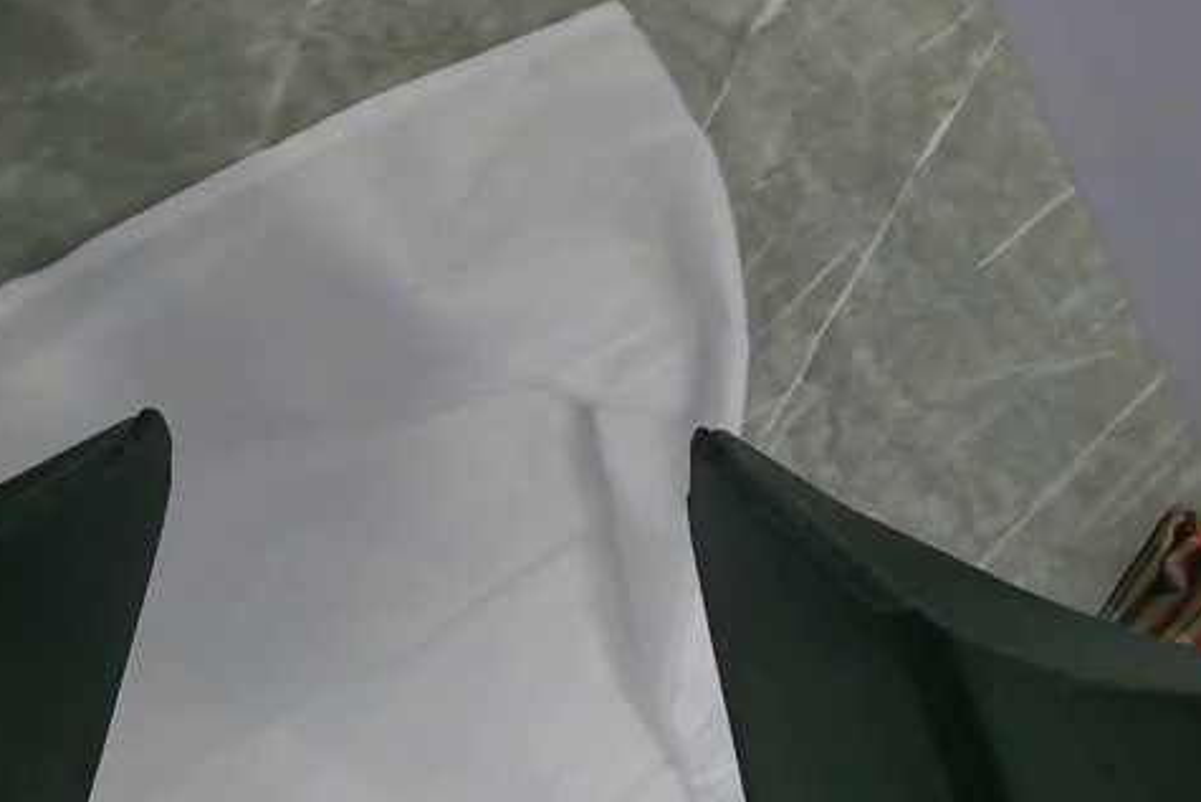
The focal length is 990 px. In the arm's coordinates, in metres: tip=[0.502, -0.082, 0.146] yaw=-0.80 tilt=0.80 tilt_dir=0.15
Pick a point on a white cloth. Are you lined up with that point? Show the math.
White cloth: at (431, 337)
Spot straight below the gripper: (193, 281)
Gap right in the image ≈ 0.069 m
Gap up in the image ≈ -0.024 m
Image right, in the arm's axes = (cos(yaw), sin(yaw)) = (cos(-0.80), sin(-0.80)) = (0.697, -0.717)
Image up, in the arm's axes = (-sin(yaw), cos(yaw)) = (0.717, 0.697)
Move = gap right × image right + gap up × image up = 0.069 × (0.697, -0.717) + (-0.024) × (0.717, 0.697) = (0.031, -0.066) m
New position = tip + move = (0.502, -0.082) + (0.031, -0.066) = (0.533, -0.148) m
Distance to move = √(0.031² + (-0.066)²) = 0.073 m
Lined up (within 0.02 m)? 0.073 ≥ 0.02, so no
